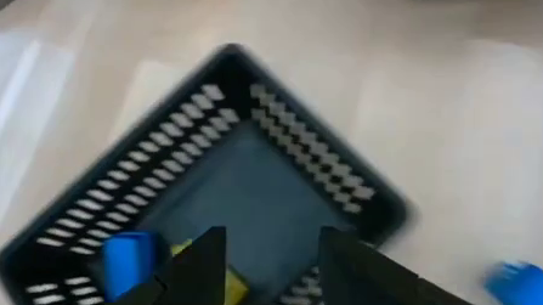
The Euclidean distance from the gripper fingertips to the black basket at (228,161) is twelve centimetres.
